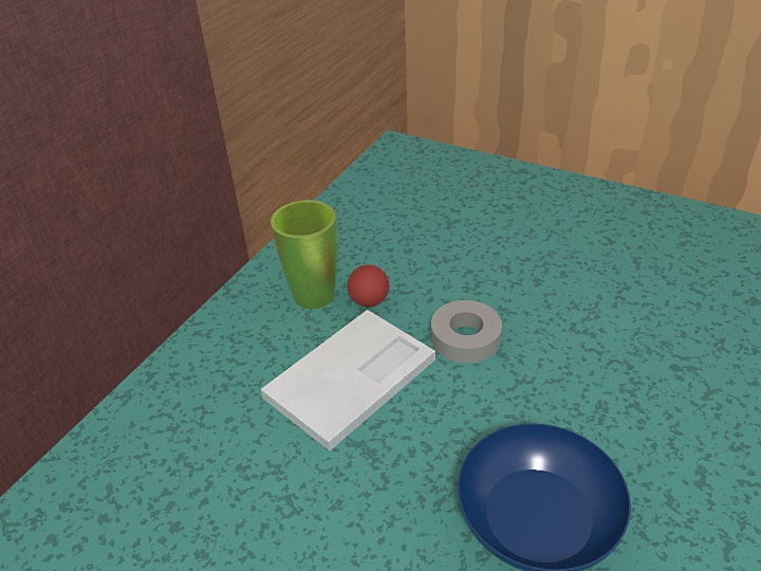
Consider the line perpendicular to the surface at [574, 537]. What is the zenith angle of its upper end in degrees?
~0 degrees
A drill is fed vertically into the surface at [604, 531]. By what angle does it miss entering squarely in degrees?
~42 degrees
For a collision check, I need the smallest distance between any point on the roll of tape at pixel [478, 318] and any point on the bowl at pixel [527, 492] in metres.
~0.103m
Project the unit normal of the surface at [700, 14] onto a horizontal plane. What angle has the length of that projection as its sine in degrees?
~90 degrees
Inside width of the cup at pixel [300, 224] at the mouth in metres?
~0.055m
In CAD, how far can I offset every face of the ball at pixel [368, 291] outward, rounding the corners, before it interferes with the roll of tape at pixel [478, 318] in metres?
~0.055m
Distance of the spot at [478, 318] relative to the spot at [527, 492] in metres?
~0.187m
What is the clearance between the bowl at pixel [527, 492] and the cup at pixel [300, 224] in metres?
~0.235m
